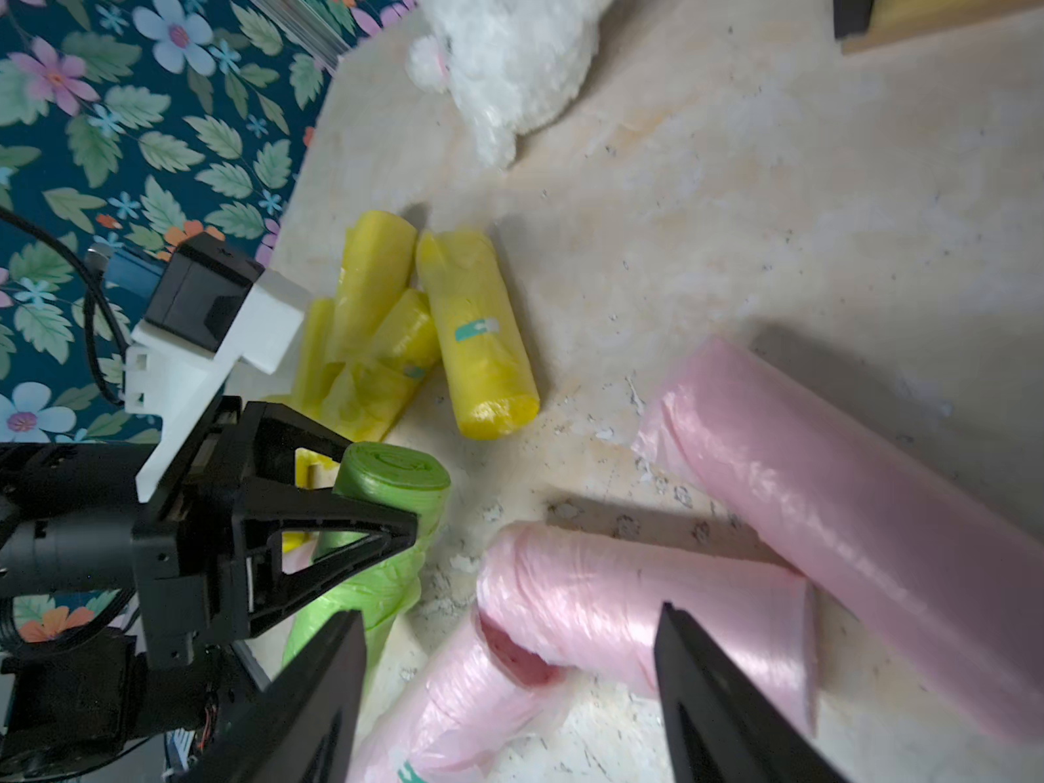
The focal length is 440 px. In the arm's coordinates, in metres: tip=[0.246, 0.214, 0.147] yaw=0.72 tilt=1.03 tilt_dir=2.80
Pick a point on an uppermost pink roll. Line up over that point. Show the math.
Uppermost pink roll: at (968, 597)
Where the gripper would land: (670, 614)
Error right in the picture ≈ 0.081 m
Error up in the picture ≈ 0.007 m
Picture right, in the arm's axes = (cos(yaw), sin(yaw)) = (cos(0.72), sin(0.72)) = (0.752, 0.659)
Picture up, in the arm's axes = (-sin(yaw), cos(yaw)) = (-0.659, 0.752)
Move = error right × picture right + error up × picture up = 0.081 × (0.752, 0.659) + 0.007 × (-0.659, 0.752) = (0.056, 0.059) m
Goal = tip + move = (0.246, 0.214) + (0.056, 0.059) = (0.302, 0.273) m
Distance to move = √(0.056² + 0.059²) = 0.081 m
Lined up already (within 0.02 m)? 0.081 ≥ 0.02, so no
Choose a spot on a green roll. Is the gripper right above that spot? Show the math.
Green roll: at (395, 477)
Where the gripper would land: (670, 614)
Error right in the picture ≈ -0.101 m
Error up in the picture ≈ 0.050 m
Picture right, in the arm's axes = (cos(yaw), sin(yaw)) = (cos(0.72), sin(0.72)) = (0.752, 0.659)
Picture up, in the arm's axes = (-sin(yaw), cos(yaw)) = (-0.659, 0.752)
Move = error right × picture right + error up × picture up = -0.101 × (0.752, 0.659) + 0.050 × (-0.659, 0.752) = (-0.109, -0.029) m
Goal = tip + move = (0.246, 0.214) + (-0.109, -0.029) = (0.137, 0.185) m
Distance to move = √((-0.109)² + (-0.029)²) = 0.113 m
Lined up (within 0.02 m)? 0.113 ≥ 0.02, so no
